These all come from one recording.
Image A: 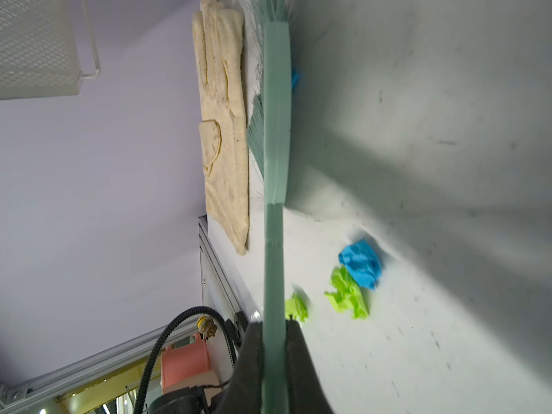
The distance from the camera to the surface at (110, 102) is 33 cm.
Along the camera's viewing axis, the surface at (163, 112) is 37 cm out.
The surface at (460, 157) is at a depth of 8 cm.
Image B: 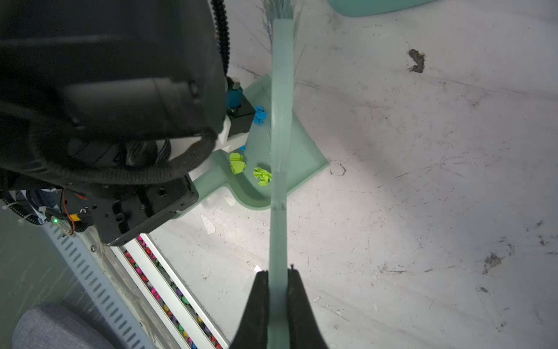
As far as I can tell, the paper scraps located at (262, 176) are 27 cm from the camera.
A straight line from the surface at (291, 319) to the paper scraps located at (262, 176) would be 21 cm long.
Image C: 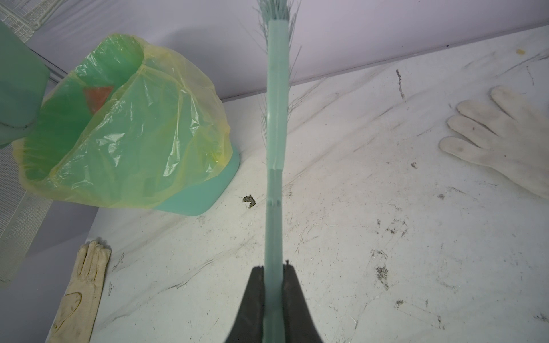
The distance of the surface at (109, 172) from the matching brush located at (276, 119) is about 23 cm.
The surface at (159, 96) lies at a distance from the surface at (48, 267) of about 65 cm.
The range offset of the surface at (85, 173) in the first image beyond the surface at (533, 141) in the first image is 29 cm.
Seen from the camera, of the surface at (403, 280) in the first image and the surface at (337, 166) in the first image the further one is the surface at (337, 166) in the first image.
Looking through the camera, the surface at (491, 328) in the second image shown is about 24 cm away.
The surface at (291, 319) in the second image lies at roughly 7 cm from the camera.
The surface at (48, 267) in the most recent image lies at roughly 53 cm from the camera.
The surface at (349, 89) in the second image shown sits 27 cm from the camera.
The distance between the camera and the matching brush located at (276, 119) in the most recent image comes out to 9 cm.
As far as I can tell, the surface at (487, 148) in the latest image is 29 cm from the camera.
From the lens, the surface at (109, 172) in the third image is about 23 cm away.
